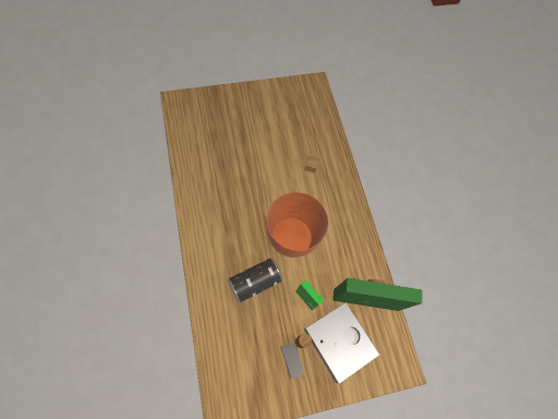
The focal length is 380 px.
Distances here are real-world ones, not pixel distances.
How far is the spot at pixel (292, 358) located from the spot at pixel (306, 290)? Approx. 168 mm
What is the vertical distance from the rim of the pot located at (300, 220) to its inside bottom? Approx. 129 mm
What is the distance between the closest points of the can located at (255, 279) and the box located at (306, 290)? Approx. 42 mm
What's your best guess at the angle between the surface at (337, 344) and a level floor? Approx. 1 deg
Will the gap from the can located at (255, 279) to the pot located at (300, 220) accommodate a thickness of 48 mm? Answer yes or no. No
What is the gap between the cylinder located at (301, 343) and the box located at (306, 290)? Approx. 65 mm
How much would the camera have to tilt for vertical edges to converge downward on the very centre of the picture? Approx. 22 deg
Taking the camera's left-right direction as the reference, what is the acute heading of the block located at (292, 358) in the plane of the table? Approx. 71 deg
